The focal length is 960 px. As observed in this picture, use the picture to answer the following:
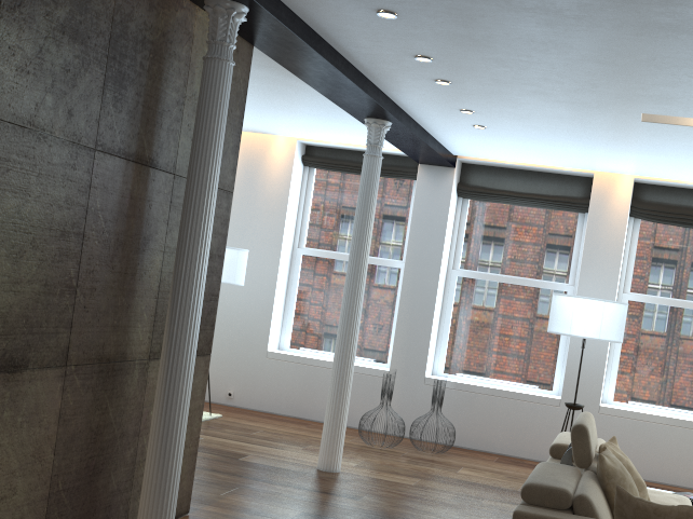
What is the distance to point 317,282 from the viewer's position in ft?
35.4

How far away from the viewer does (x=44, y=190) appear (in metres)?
4.20

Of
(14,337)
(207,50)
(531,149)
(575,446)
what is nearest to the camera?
(14,337)

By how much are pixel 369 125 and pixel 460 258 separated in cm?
290

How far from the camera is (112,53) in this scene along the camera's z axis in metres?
4.57

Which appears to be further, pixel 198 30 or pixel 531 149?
pixel 531 149

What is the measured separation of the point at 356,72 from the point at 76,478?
10.8 ft

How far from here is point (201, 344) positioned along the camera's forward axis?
5.82 m

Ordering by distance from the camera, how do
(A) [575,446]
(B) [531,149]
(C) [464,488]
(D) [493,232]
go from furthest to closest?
(D) [493,232], (B) [531,149], (C) [464,488], (A) [575,446]

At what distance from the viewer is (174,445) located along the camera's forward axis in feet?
16.3

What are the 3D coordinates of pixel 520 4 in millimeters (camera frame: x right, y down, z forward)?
(834, -1213, 4594)

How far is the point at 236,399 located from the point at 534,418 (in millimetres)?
3287

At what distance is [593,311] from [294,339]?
3.75 meters

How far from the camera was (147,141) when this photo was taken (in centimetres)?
495

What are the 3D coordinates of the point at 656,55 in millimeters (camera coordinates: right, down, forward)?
(1652, -1087, 5057)

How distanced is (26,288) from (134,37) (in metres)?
1.35

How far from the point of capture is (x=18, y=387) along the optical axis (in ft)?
13.7

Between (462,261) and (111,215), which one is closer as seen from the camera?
(111,215)

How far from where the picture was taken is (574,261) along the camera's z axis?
32.7 feet

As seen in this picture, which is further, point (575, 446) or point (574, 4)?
point (575, 446)

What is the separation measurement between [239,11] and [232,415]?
578cm

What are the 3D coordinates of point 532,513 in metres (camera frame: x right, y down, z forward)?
(0.90, 1.23, 4.53)

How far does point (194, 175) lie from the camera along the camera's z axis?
5009mm
